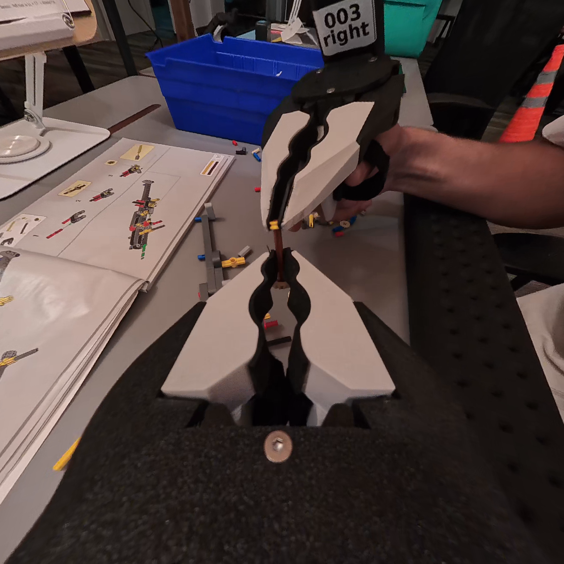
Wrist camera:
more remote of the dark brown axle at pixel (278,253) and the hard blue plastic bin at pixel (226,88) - the hard blue plastic bin
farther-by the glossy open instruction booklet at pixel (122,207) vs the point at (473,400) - 4.9 inches
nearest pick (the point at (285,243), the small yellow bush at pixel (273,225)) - the small yellow bush at pixel (273,225)
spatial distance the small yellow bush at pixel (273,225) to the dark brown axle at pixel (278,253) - 0.6 inches
